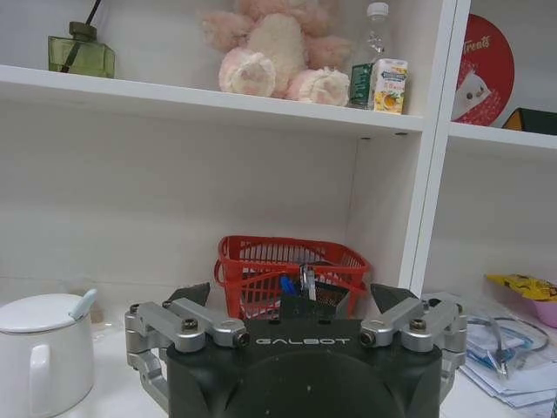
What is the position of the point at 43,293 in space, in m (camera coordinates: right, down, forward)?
(-0.393, 0.138, 0.574)

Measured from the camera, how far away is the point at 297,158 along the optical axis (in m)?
0.651

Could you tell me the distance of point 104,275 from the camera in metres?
0.644

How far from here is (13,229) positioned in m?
0.611

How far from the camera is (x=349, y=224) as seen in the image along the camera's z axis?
2.197 feet

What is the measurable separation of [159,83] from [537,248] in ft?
2.859

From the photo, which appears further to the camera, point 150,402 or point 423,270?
point 423,270

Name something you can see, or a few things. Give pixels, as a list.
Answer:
- black pen holder [305,293]

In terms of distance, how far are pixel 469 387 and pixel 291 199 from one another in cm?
40.4

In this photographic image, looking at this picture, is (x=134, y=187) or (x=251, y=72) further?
(x=134, y=187)

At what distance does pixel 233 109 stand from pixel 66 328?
0.292 meters

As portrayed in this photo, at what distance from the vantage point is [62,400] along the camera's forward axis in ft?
1.060

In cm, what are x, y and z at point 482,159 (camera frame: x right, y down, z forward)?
(43.7, -11.0, 70.0)

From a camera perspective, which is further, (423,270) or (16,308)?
(423,270)

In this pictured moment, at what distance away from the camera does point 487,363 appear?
454 millimetres

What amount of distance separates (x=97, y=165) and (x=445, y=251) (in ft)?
2.355

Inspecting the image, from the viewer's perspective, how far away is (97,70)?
0.548 meters

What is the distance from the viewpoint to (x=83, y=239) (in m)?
0.628
